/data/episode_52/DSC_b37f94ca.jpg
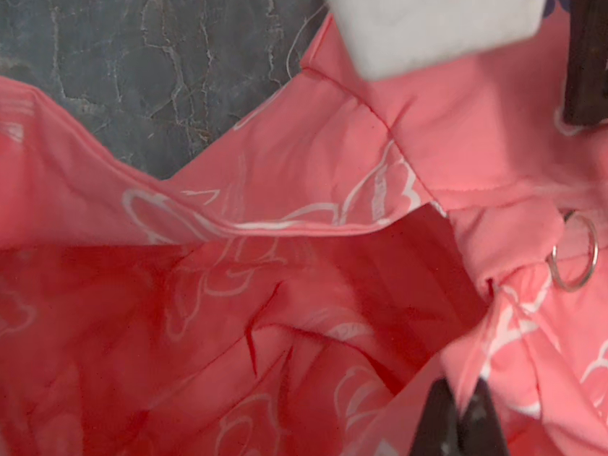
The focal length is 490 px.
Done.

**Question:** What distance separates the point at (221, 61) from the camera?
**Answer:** 27.7 centimeters

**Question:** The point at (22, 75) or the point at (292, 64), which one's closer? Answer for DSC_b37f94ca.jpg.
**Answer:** the point at (292, 64)

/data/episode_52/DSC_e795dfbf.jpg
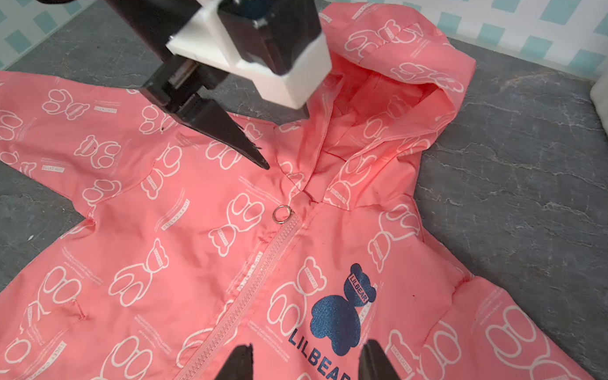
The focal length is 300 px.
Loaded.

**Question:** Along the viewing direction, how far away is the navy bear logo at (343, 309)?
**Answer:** 25.9 centimeters

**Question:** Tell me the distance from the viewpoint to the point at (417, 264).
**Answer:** 25.0 centimeters

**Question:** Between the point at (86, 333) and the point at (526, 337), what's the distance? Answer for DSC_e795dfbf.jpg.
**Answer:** 38.2 centimeters

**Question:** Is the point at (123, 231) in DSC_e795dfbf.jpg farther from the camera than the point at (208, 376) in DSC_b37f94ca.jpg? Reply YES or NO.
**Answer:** YES

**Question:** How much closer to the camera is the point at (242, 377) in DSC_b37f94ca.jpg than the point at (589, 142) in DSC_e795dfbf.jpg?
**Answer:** 10.1 centimeters

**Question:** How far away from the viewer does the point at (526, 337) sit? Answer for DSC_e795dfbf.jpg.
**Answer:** 23.0 centimeters

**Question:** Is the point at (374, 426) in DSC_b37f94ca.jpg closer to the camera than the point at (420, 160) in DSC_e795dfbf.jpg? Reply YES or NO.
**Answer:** YES

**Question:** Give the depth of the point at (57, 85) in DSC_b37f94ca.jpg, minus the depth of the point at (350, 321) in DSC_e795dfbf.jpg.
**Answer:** 7.2 centimeters

